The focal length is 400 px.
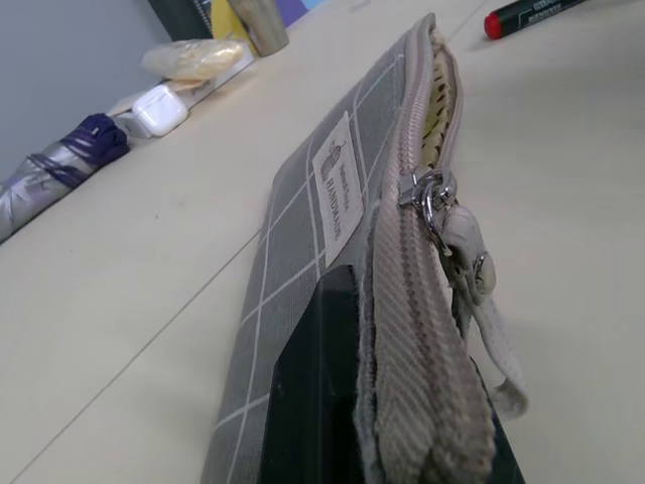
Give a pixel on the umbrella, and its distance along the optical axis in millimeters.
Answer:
(56,182), 434 millimeters

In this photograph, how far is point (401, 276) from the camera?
0.219 feet

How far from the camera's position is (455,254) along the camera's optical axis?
0.241ft

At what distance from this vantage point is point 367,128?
0.457 feet

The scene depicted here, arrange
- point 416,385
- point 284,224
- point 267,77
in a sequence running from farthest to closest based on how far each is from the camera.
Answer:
point 267,77 > point 284,224 > point 416,385

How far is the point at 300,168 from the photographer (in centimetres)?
19.1

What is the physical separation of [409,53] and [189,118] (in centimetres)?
38.8

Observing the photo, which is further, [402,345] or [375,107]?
[375,107]

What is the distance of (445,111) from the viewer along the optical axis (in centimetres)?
11.5

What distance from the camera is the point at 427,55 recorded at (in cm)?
13.0

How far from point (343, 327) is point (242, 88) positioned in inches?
17.86

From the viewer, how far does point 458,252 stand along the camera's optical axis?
0.073m

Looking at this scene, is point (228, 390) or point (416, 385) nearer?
point (416, 385)

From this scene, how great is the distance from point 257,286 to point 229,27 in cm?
46.3

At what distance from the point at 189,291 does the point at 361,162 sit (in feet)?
0.424

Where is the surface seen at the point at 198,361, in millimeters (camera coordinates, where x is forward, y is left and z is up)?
(170, 54, -50)

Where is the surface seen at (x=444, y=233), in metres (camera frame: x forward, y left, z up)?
(0.072, -0.022, 0.002)

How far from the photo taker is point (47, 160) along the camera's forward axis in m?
0.431
